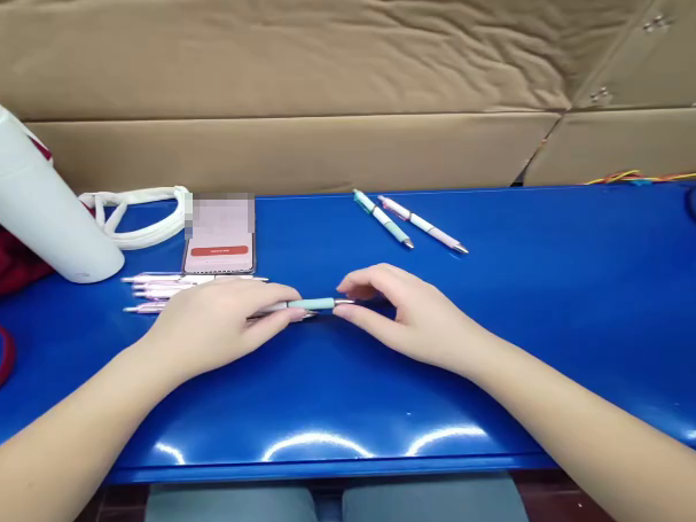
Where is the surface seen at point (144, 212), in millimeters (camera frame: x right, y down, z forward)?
(-276, -87, 451)

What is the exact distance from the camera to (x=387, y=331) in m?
0.278

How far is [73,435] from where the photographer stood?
0.185 metres

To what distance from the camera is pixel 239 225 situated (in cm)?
42.3

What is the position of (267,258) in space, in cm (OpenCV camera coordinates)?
(-9.0, -0.3, 38.9)

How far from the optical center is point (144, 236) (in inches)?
15.16

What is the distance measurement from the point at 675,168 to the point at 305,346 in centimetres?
61.7

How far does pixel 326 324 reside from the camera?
0.314 meters

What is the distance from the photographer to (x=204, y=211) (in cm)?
43.3

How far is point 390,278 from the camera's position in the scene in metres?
0.285

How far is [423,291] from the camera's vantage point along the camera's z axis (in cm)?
28.5

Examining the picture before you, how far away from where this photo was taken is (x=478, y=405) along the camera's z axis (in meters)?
0.299

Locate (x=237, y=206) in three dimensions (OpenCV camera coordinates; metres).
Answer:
(-0.142, -0.093, 0.445)
